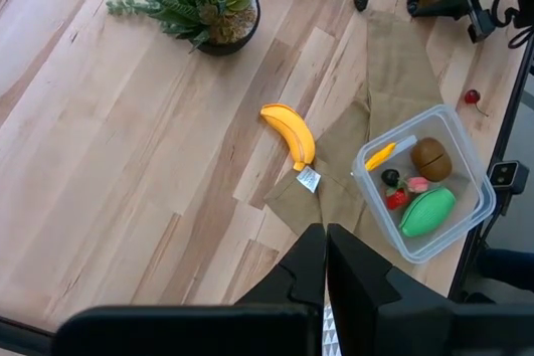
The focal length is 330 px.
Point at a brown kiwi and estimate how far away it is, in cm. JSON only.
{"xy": [431, 159], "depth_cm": 46.1}
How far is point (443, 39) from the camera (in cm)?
54.8
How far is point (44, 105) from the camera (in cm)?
37.8
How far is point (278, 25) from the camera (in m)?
0.468
